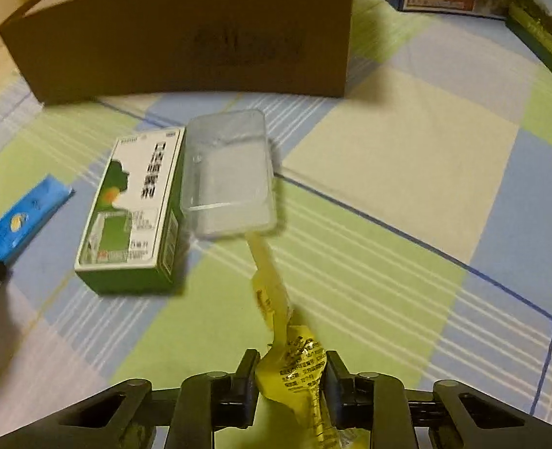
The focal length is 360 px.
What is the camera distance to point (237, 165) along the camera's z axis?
0.824ft

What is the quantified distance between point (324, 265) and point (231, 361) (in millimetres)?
78

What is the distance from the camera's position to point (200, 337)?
0.633 ft

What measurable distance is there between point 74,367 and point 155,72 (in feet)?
0.83

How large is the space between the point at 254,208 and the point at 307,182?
44 mm

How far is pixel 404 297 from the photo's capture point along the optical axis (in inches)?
7.85

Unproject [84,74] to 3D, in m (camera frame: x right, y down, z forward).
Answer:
(-0.189, -0.155, 0.309)

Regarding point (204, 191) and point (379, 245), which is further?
point (204, 191)

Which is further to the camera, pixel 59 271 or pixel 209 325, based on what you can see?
pixel 59 271

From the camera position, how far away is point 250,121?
0.910 feet

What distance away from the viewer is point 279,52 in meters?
0.27

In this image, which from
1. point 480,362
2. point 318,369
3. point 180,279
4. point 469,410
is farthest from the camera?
point 180,279

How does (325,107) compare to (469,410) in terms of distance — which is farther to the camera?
(325,107)

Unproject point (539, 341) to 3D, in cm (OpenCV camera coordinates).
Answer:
(16.4, 6.8, 17.6)

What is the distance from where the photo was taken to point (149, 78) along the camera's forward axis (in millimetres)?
308

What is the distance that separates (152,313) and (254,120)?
0.16m

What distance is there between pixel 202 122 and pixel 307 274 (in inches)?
5.92

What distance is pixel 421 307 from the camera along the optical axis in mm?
195

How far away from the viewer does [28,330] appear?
0.658 ft

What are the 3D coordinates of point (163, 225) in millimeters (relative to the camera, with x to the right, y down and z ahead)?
(-63, 0, 201)

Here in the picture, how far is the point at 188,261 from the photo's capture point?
8.71 inches

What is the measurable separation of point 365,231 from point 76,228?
0.671 ft

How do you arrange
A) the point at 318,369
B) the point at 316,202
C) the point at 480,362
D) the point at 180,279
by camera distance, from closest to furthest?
the point at 318,369, the point at 480,362, the point at 180,279, the point at 316,202
